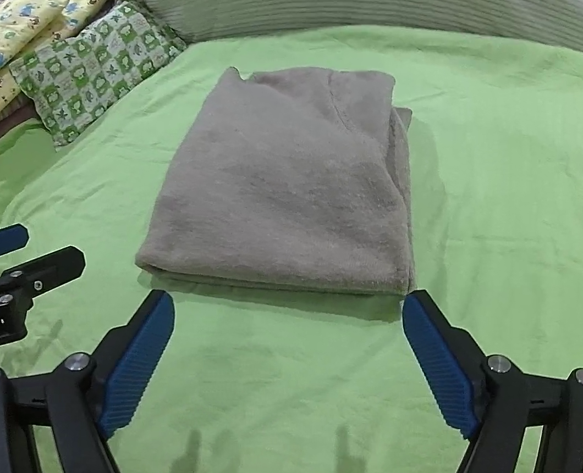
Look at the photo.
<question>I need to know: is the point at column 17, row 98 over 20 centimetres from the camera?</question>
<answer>Yes</answer>
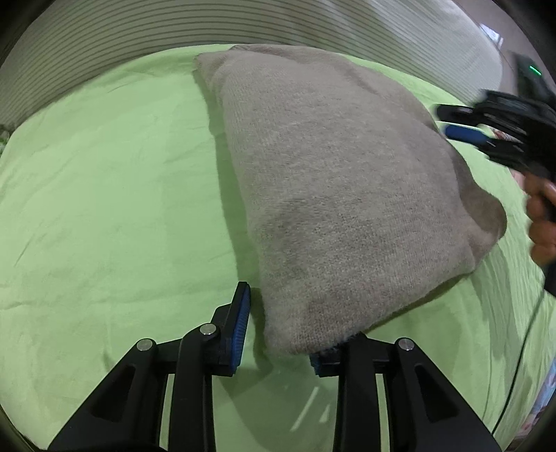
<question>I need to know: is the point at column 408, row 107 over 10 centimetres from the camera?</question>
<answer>Yes</answer>
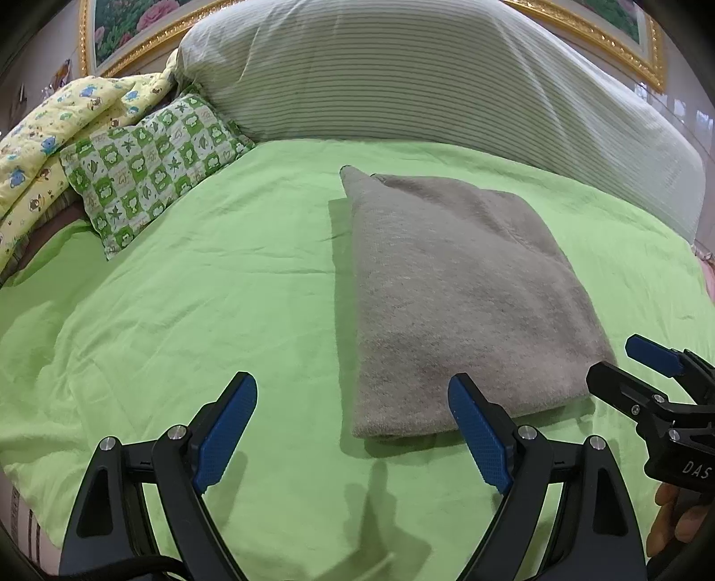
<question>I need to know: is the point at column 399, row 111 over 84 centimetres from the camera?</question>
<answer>No</answer>
